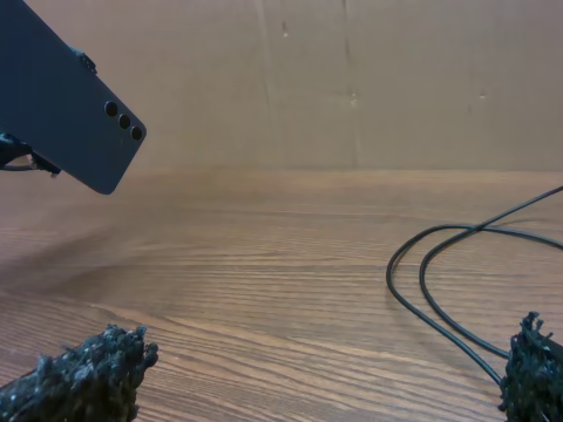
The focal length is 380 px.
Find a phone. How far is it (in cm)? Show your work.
Pixel: (43, 100)
Edges: (8, 138), (67, 46)
Size in the image = sqrt((67 - 8)^2 + (138 - 46)^2) = 109 px
Actual size: about 7.7 cm
Distance from the camera = focal length * actual size / size in the image = 380 * 7.7 / 109 = 26.8 cm
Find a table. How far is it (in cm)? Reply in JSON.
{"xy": [260, 292], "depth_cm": 40.0}
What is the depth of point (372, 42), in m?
0.554
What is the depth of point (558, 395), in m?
0.076
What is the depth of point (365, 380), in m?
0.293
